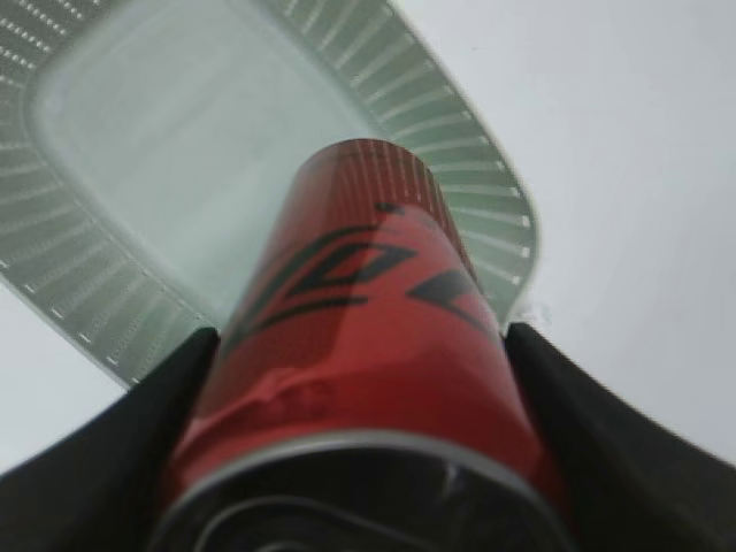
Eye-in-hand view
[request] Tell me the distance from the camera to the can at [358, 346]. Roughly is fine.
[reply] 8 cm
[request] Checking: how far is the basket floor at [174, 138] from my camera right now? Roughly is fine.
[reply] 26 cm
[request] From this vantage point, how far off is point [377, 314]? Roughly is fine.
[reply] 9 cm
